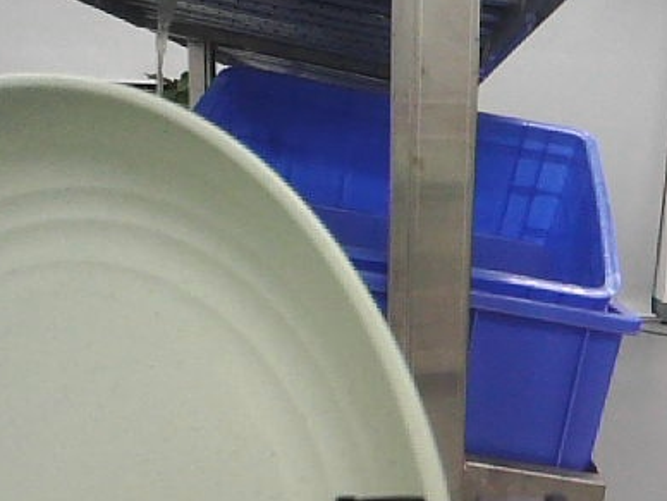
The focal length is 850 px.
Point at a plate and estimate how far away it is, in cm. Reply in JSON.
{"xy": [155, 374], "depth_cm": 15.4}
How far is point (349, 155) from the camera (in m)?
0.97
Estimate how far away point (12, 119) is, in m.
0.16
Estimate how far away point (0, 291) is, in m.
0.16
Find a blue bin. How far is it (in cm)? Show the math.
Location: (542, 357)
Edge pixels: (536, 464), (556, 305)
Apparent size = √((556 - 536)² + (464 - 305)²) = 160 px
Actual size ≈ 14.3 cm
Depth = focal length · actual size / apparent size = 850 · 14.3 / 160 = 76.0 cm
